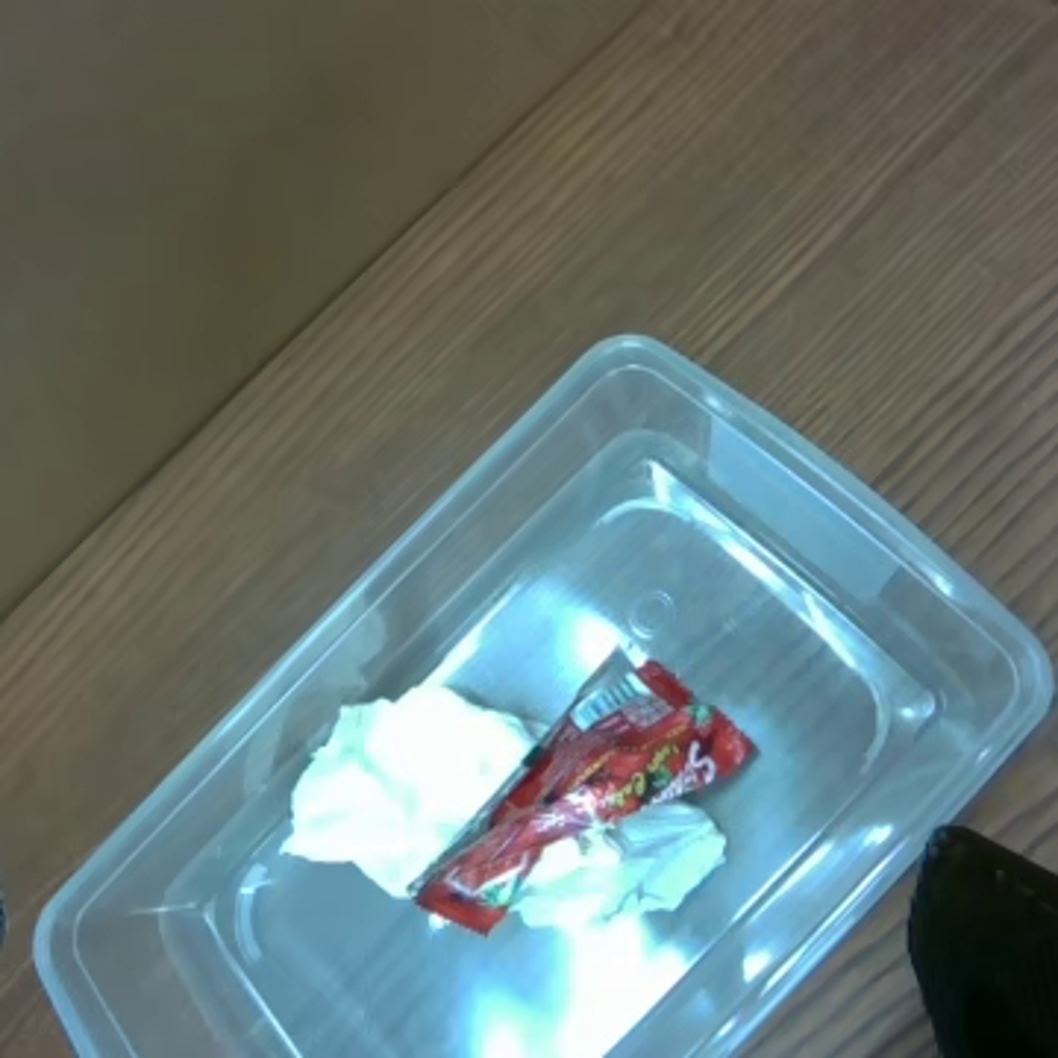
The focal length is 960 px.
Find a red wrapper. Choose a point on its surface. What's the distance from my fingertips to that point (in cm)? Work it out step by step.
Where the fingertips would meet: at (448, 874), depth: about 9.5 cm
Red wrapper: at (645, 745), depth: about 36.3 cm
Ahead = object depth - fingertip depth = 36.3 - 9.5 = 26.8 cm
Right of the fingertips: about 7.4 cm
Down from the fingertips: about 4.9 cm
Total distance = sqrt(ahead^2 + right^2 + down^2) = sqrt(26.8^2 + 7.4^2 + 4.9^2) = 28.2 cm
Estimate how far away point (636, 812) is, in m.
0.352
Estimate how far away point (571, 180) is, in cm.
49.7
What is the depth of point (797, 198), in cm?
46.0
